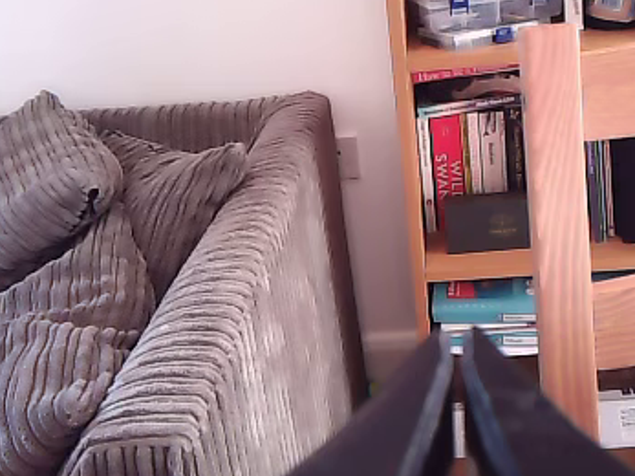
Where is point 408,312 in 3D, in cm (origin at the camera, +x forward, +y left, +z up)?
(165.3, -18.1, -14.7)

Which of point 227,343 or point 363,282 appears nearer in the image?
point 227,343

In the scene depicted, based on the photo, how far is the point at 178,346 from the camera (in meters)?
0.839

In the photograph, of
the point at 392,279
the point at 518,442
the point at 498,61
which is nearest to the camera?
the point at 518,442

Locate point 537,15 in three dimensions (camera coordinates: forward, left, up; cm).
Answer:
(120.1, -33.0, 33.6)

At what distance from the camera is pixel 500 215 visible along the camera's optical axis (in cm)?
128.6

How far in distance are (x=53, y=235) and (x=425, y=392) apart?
3.536 ft

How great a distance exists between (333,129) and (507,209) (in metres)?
0.383

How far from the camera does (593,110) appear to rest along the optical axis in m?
0.387

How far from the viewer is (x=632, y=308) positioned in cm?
38.9

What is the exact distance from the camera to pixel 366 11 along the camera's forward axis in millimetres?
1405

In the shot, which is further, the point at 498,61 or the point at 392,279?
the point at 392,279

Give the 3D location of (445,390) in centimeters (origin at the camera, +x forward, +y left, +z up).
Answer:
(11.1, -1.7, -2.0)

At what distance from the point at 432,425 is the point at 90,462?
2.194 feet

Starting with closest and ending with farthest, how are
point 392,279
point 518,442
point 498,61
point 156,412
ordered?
point 518,442, point 156,412, point 498,61, point 392,279

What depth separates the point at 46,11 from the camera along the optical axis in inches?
58.03

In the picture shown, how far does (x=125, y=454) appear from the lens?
717mm

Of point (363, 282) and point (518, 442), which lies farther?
point (363, 282)

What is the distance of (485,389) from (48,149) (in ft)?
3.767

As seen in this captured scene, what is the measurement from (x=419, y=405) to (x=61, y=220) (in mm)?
1072

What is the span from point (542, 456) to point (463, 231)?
4.060ft

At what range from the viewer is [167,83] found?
1504 millimetres

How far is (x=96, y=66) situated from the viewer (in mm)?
1507
